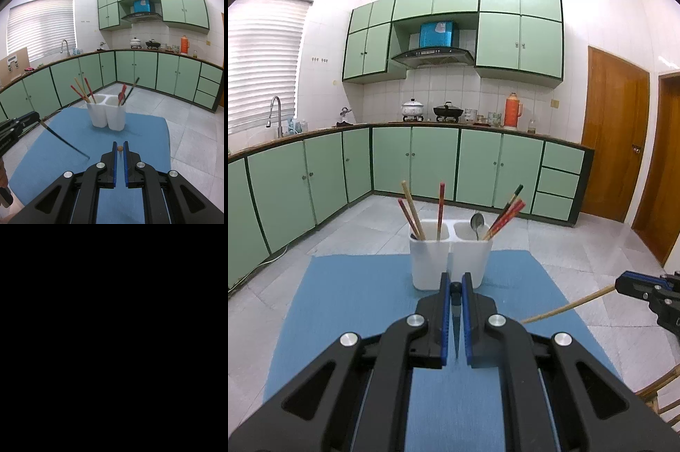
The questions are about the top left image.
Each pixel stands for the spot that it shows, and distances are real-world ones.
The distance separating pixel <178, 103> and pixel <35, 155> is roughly 1831 millimetres.
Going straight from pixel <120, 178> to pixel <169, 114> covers 1268 millimetres.
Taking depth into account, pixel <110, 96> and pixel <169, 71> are 1515 millimetres apart.
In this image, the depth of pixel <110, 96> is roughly 412 millimetres.
